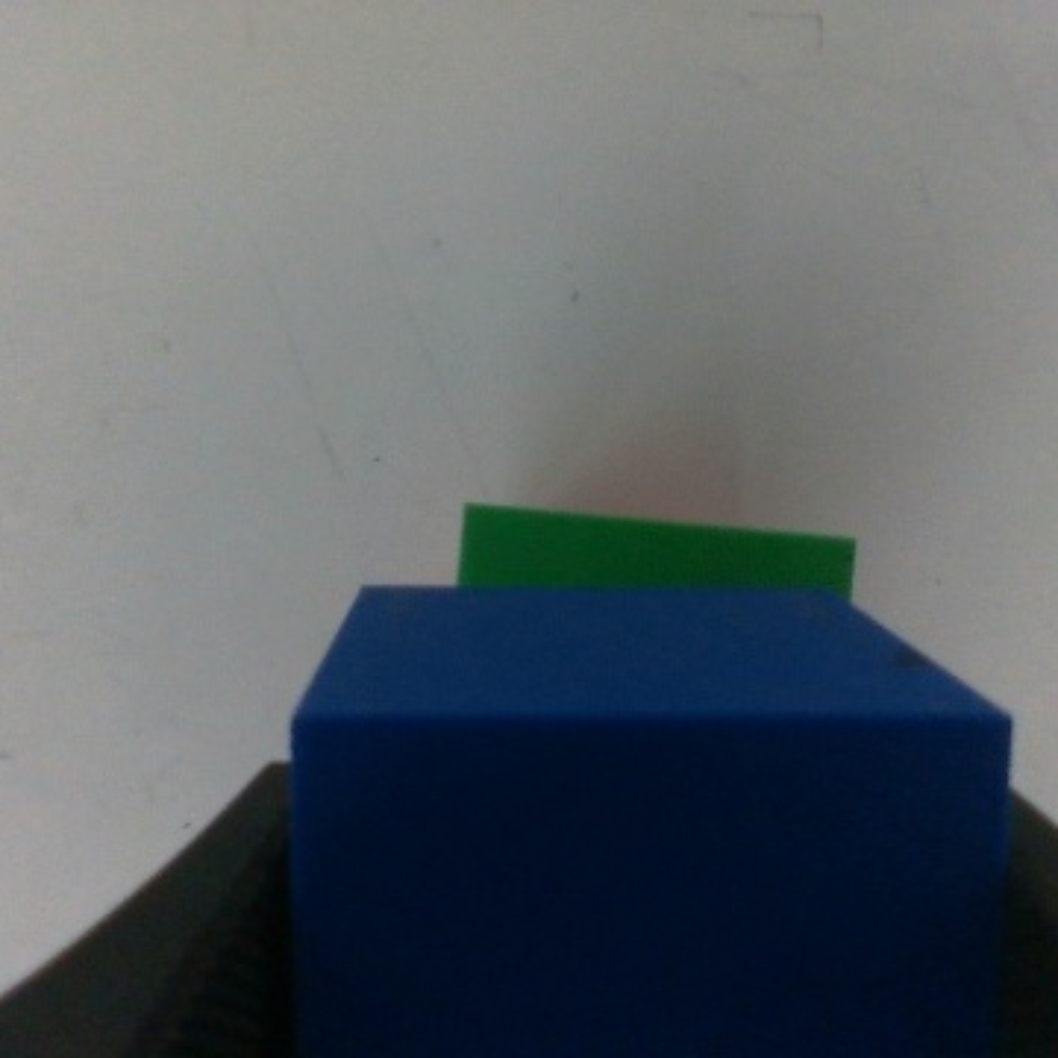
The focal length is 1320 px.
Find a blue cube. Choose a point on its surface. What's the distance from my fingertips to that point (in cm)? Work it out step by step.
Where the fingertips would meet: at (606, 894), depth ~ 11.9 cm
Blue cube: at (650, 824), depth ~ 10.0 cm
Ahead = object depth - fingertip depth = 10.0 - 11.9 = -1.9 cm
Right of the fingertips ~ 0.2 cm
Down from the fingertips ~ -1.0 cm
Distance = sqrt(ahead**2 + right**2 + down**2) = sqrt((-1.9)**2 + 0.2**2 + (-1.0)**2) = 2.2 cm
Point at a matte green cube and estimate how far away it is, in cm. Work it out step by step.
Pixel: (527, 548)
Opposite edges: (463, 546), (853, 555)
Size in the image = sqrt((853 - 463)**2 + (555 - 546)**2) = 390 px
Physical size ~ 5.1 cm
Distance = focal length * physical size / size in the image = 1320 * 5.1 / 390 = 17.3 cm
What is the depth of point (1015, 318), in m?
0.269
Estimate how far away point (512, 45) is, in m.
0.269
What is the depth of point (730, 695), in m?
0.106
